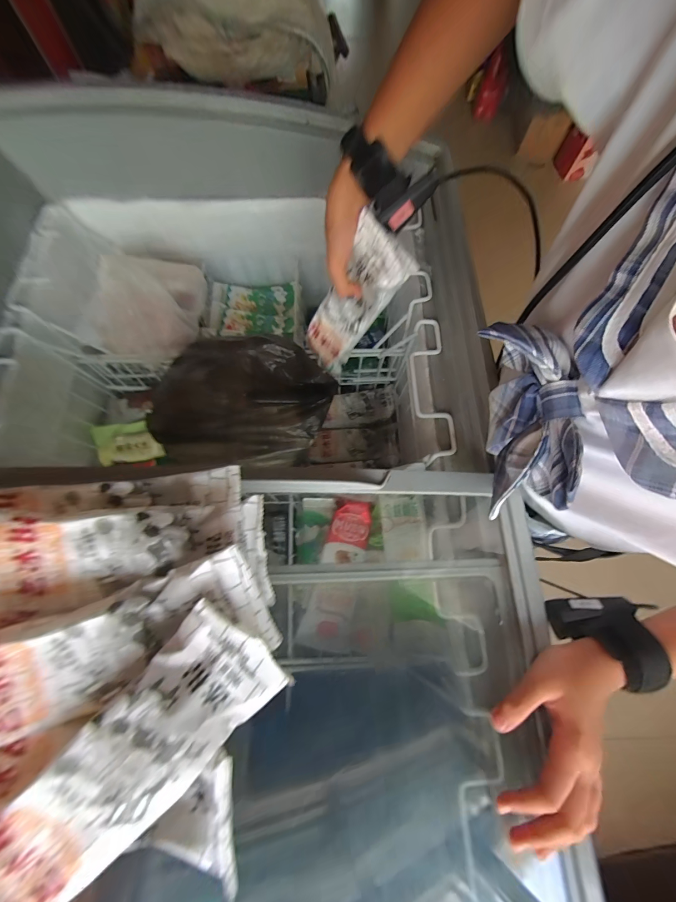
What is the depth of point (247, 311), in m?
0.574
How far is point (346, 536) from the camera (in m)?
0.423
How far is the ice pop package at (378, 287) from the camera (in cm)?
39.0
